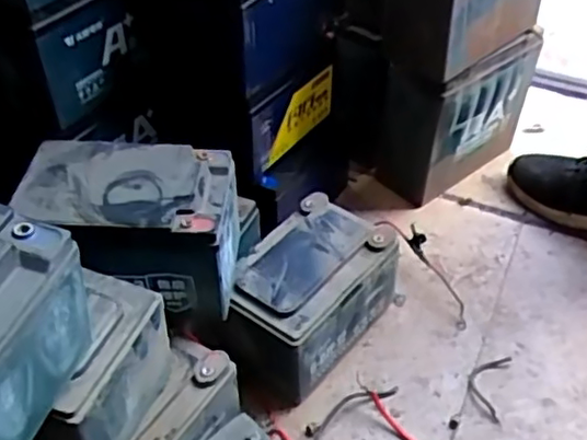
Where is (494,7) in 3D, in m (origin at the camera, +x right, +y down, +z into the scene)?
(0.194, -0.205, 0.647)

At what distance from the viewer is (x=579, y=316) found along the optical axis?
65.0 centimetres

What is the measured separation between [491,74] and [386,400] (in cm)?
35.6

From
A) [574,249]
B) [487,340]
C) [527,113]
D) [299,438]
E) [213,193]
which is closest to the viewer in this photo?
[213,193]

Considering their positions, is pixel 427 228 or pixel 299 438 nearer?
pixel 299 438

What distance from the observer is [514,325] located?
2.114 feet

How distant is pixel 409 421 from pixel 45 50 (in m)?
0.41

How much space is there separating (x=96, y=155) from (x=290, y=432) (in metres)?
0.27

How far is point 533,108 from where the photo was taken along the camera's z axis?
0.88m

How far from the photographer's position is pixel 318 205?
626 mm

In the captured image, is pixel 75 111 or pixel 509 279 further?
pixel 509 279

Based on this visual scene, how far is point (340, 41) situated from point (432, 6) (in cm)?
12.4

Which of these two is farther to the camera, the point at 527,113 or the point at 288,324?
the point at 527,113

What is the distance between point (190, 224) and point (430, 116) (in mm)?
326

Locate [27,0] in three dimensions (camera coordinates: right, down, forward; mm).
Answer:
(-183, -152, 475)

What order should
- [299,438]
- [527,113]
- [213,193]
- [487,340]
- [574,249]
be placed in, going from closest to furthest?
1. [213,193]
2. [299,438]
3. [487,340]
4. [574,249]
5. [527,113]

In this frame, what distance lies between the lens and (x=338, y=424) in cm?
56.8

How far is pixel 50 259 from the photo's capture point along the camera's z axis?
1.048ft

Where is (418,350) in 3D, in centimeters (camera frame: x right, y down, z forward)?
(11.6, 12.1, 62.3)

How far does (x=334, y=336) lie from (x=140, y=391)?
188 millimetres

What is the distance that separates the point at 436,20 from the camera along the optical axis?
0.62m

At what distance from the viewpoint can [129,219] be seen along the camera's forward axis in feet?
1.53

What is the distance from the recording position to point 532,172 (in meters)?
0.77
